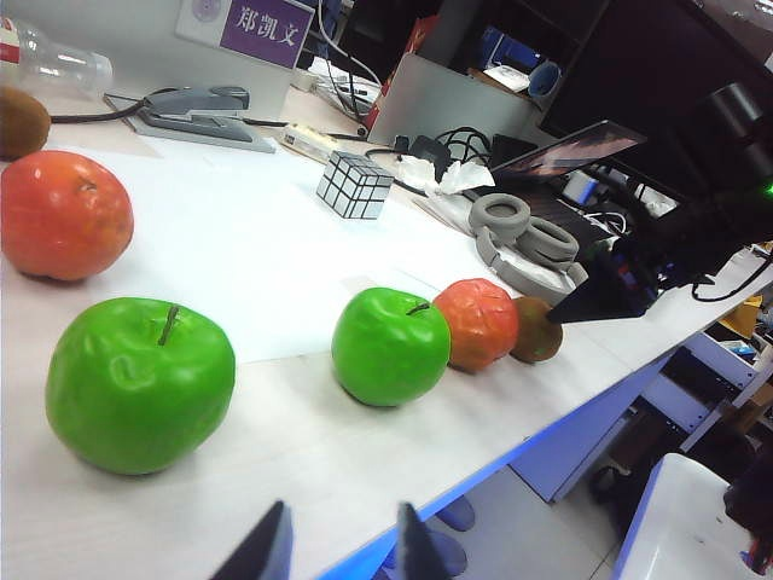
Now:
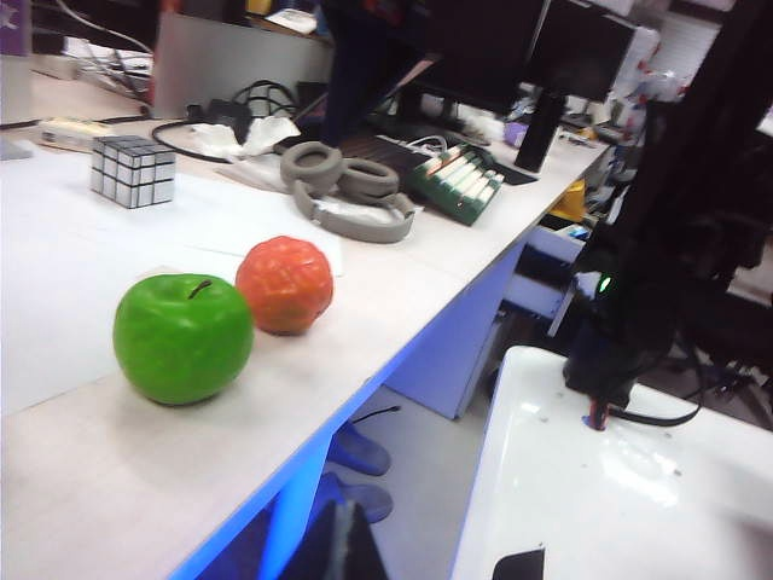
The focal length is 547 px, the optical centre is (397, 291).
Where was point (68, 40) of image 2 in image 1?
[316, 59]
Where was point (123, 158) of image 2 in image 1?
[353, 174]
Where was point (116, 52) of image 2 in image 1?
[350, 76]
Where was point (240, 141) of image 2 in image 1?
[438, 179]
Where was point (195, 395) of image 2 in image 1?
[386, 401]
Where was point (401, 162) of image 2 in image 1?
[579, 232]
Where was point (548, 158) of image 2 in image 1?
[728, 264]
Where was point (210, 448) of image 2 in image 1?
[389, 453]
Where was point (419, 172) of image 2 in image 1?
[601, 247]
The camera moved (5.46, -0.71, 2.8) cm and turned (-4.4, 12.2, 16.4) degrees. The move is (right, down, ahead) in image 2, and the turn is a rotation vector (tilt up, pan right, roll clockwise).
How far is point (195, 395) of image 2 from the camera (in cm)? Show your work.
In image 1: (386, 401)
Lens distortion: small
Corrected for the turn = (386, 401) rotated by (4.4, -12.2, -16.4) degrees = (296, 375)
Parallax in x = 296 - 195 = 101 px
Pixels from centre = 296 - 397 = -101 px
Depth = (focal length * move right - pixels from centre * move ahead) / parallax = (547 * 5.46 - (-101) * 2.8) / 101 = (2986.62 - (-282.8)) / 101 = 3269.42 / 101 = 32.4 cm
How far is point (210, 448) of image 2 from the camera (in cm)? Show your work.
In image 1: (389, 453)
Lens distortion: small
Corrected for the turn = (389, 453) rotated by (4.4, -12.2, -16.4) degrees = (314, 423)
Parallax in x = 314 - 210 = 104 px
Pixels from centre = 314 - 397 = -83 px
Depth = (focal length * move right - pixels from centre * move ahead) / parallax = (547 * 5.46 - (-83) * 2.8) / 104 = (2986.62 - (-232.4)) / 104 = 3219.02 / 104 = 31.0 cm
